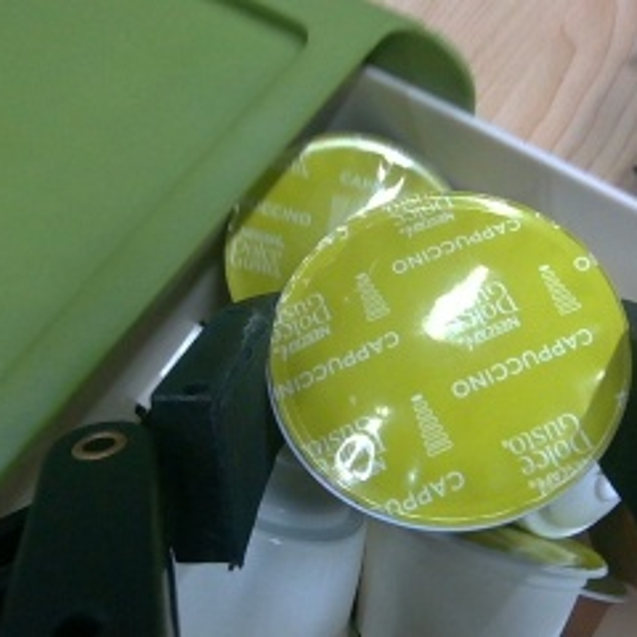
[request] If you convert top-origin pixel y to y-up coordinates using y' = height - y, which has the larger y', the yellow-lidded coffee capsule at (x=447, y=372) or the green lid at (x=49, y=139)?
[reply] the green lid
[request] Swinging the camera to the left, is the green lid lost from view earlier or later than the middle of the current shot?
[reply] later
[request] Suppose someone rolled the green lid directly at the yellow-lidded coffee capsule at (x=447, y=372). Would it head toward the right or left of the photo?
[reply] right
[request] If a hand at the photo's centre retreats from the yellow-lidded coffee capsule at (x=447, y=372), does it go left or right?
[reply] left
